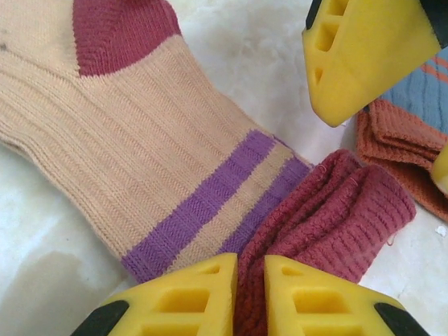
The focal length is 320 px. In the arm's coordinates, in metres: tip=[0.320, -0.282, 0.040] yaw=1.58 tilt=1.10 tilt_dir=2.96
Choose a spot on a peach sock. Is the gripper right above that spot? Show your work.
Peach sock: pixel (134, 137)
Where the gripper would land: (251, 270)
Error right in the picture ≈ -0.043 m
Error up in the picture ≈ 0.047 m
Picture right, in the arm's axes = (cos(yaw), sin(yaw)) = (cos(1.58), sin(1.58)) = (-0.009, 1.000)
Picture up, in the arm's axes = (-sin(yaw), cos(yaw)) = (-1.000, -0.009)
Move = error right × picture right + error up × picture up = -0.043 × (-0.009, 1.000) + 0.047 × (-1.000, -0.009) = (-0.047, -0.043) m
Target = tip + move = (0.320, -0.282) + (-0.047, -0.043) = (0.273, -0.325) m
Length of the move = √((-0.047)² + (-0.043)²) = 0.064 m
Lined up (within 0.02 m)? 0.064 ≥ 0.02, so no
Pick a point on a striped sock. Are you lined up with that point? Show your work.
Striped sock: pixel (427, 99)
Where the gripper would land: (251, 270)
Error right in the picture ≈ 0.125 m
Error up in the picture ≈ 0.121 m
Picture right, in the arm's axes = (cos(yaw), sin(yaw)) = (cos(1.58), sin(1.58)) = (-0.009, 1.000)
Picture up, in the arm's axes = (-sin(yaw), cos(yaw)) = (-1.000, -0.009)
Move = error right × picture right + error up × picture up = 0.125 × (-0.009, 1.000) + 0.121 × (-1.000, -0.009) = (-0.122, 0.124) m
Target = tip + move = (0.320, -0.282) + (-0.122, 0.124) = (0.198, -0.158) m
Length of the move = √((-0.122)² + 0.124²) = 0.174 m
Lined up (within 0.02 m)? 0.174 ≥ 0.02, so no
